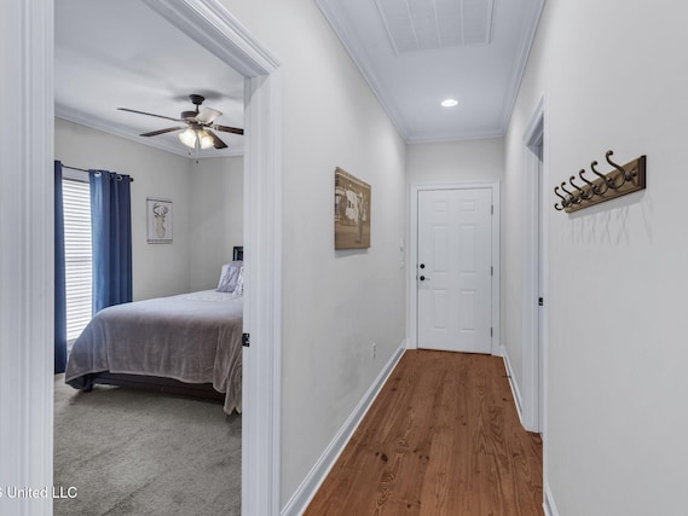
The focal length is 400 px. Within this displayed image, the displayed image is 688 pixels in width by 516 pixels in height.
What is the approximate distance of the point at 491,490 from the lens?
81.0 inches

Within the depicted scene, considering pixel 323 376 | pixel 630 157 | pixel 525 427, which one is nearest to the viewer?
pixel 630 157

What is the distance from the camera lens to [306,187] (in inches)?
79.0

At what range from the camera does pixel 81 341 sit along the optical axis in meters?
3.54

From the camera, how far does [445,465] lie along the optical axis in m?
2.28

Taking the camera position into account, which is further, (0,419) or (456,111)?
(456,111)

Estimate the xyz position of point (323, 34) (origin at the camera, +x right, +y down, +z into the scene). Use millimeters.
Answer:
(-112, -1247, 2226)

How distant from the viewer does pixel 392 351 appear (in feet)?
13.3

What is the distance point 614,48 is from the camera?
1.05m

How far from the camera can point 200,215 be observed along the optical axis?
5884 mm

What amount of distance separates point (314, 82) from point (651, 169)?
168 cm

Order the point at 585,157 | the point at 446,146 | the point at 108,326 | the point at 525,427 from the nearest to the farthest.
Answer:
the point at 585,157
the point at 525,427
the point at 108,326
the point at 446,146

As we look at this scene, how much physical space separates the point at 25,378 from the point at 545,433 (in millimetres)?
2023

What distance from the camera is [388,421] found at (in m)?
2.89

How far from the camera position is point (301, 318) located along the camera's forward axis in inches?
77.4

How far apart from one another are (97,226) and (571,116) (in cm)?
476

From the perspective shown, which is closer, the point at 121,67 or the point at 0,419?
the point at 0,419

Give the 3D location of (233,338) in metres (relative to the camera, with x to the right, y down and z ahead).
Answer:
(-0.85, 0.63, 3.13)

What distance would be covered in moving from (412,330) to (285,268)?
10.9ft

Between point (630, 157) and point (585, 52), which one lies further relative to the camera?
point (585, 52)

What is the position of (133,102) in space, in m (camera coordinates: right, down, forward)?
(-2.05, -1.53, 3.98)

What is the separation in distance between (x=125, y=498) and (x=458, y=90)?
365 cm

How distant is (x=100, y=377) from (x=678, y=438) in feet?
13.2
